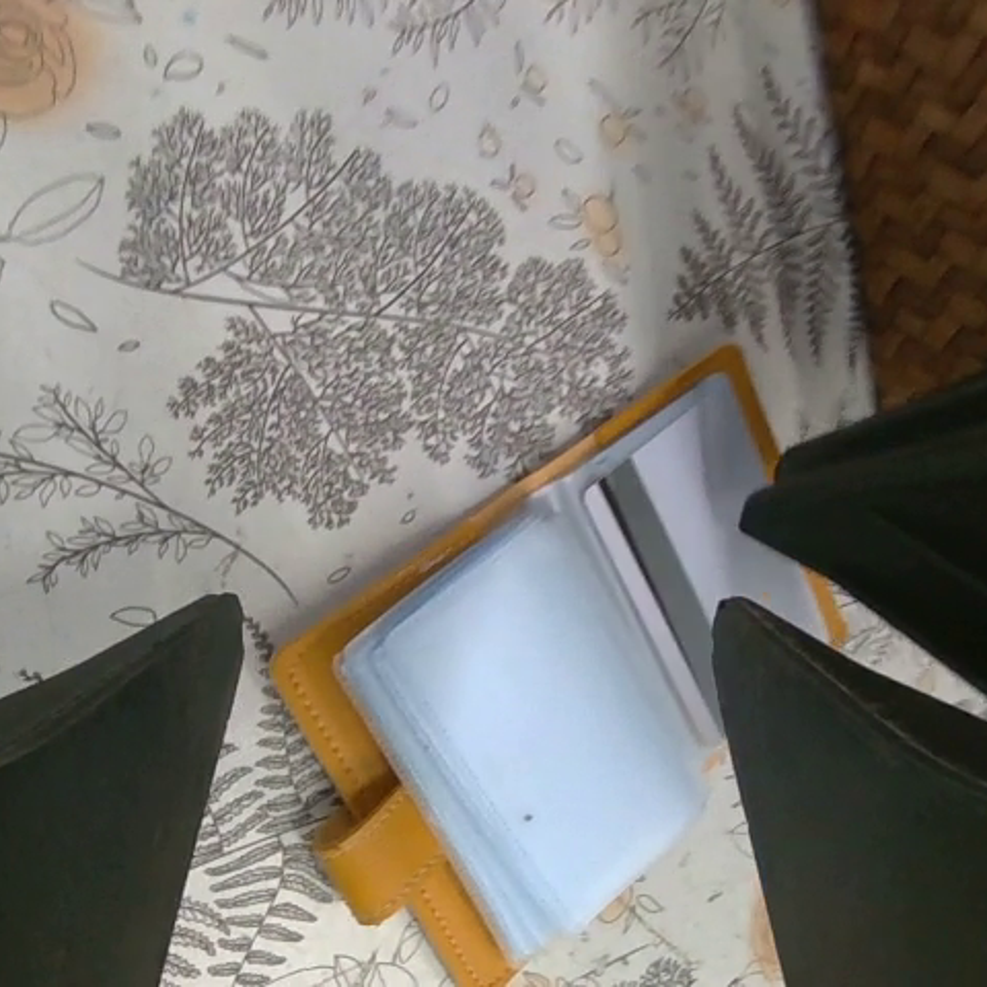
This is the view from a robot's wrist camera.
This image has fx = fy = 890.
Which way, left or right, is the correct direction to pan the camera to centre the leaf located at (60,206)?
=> left
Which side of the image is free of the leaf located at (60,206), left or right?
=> right
